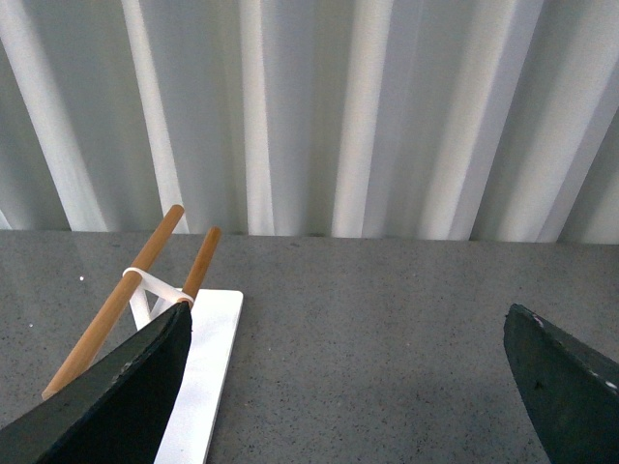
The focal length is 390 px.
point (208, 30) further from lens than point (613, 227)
nope
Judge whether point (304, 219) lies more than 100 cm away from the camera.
nope
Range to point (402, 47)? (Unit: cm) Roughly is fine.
The distance from the camera to point (402, 47) comes out to 51 cm.
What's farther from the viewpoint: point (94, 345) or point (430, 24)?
Between point (94, 345) and point (430, 24), the more distant from the lens is point (430, 24).
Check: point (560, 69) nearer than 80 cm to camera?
yep
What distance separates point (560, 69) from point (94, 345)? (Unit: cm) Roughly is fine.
The straight-line distance between point (560, 69) and point (94, 345) is 64 cm.
